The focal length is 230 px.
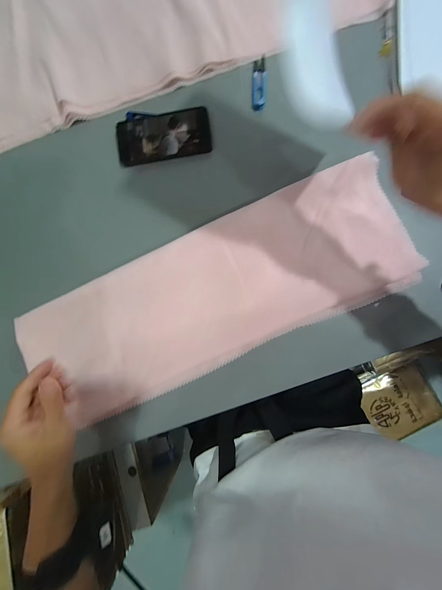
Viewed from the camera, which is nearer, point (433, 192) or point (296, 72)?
point (433, 192)

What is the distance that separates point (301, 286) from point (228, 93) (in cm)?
36.2

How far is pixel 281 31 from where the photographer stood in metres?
0.39

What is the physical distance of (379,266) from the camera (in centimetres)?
35.7

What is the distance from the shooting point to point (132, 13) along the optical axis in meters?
0.42

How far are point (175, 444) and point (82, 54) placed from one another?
48.84 inches

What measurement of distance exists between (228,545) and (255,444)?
141 mm

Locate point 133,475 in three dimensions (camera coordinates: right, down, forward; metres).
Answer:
(-0.270, 0.561, 0.718)

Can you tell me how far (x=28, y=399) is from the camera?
0.29 metres

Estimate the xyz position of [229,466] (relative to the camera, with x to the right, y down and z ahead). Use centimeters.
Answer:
(1.4, 29.2, 39.3)

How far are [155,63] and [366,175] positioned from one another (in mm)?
413

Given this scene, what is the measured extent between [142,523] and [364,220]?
985mm

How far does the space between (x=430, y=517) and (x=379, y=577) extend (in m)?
0.07

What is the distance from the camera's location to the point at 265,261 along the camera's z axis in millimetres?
368

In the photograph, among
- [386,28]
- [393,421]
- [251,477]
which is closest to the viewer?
[251,477]

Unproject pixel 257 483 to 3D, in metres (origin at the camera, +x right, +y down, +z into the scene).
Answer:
(0.054, 0.278, 0.342)

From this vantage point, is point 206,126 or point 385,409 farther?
point 385,409

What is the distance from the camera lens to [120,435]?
38.0 cm

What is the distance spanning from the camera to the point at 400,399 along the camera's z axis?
35.70 inches

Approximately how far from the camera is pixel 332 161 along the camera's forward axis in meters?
0.38

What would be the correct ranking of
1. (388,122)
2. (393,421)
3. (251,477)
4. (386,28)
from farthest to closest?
(393,421) → (386,28) → (251,477) → (388,122)

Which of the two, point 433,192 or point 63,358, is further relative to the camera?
point 63,358

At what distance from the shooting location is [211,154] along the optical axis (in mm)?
410
